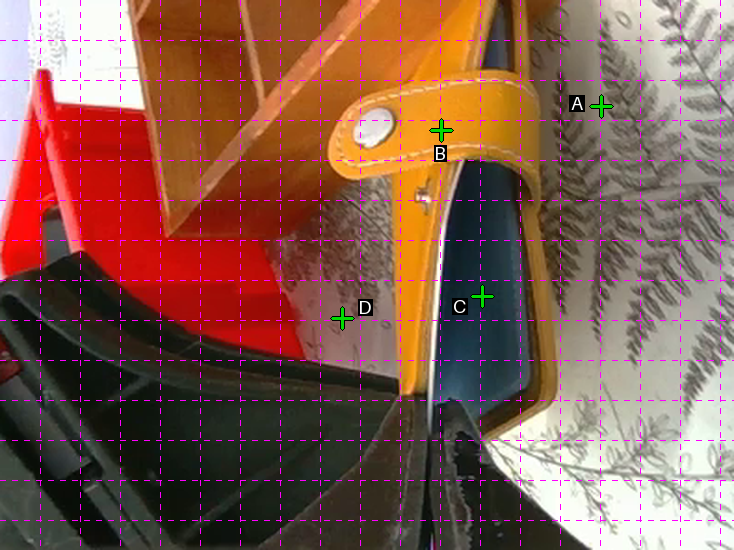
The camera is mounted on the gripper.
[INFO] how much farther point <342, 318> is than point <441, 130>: 13.8 centimeters
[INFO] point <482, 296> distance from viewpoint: 15.1 centimeters
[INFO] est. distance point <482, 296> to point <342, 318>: 14.9 centimeters
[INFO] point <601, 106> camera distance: 19.6 centimeters
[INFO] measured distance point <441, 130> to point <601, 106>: 5.8 centimeters
